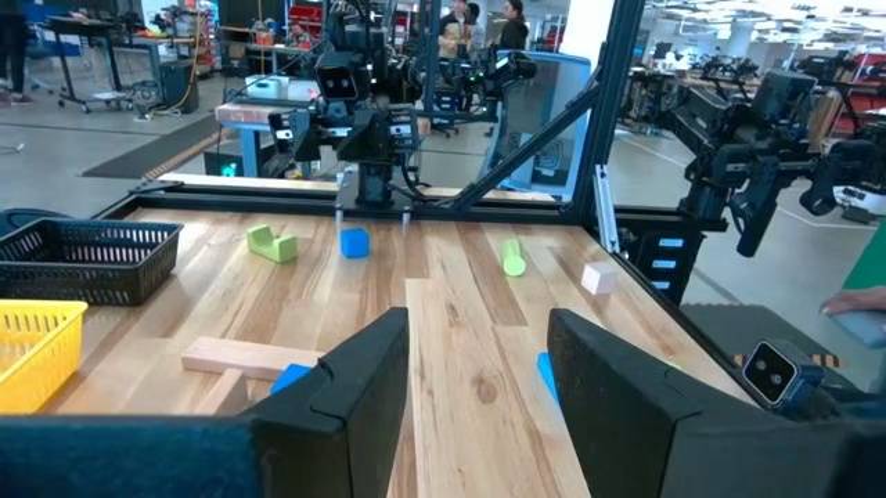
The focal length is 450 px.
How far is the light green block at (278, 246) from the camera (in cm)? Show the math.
Actual span ≈ 7.0 cm
Endpoints: (247, 234), (297, 254)
Span in the image = sqrt((297 - 247)^2 + (254 - 234)^2) = 54 px
Depth = focal length * actual span / span in the image = 450 * 7.0 / 54 = 58.3 cm
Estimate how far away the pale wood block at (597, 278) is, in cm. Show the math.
Actual span ≈ 4.3 cm
Endpoints: (582, 278), (616, 278)
Span in the image = 616 - 582 = 34 px
Depth = focal length * actual span / span in the image = 450 * 4.3 / 34 = 56.9 cm
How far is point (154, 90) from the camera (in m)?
4.149
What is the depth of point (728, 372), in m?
0.443
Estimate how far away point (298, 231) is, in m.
0.667
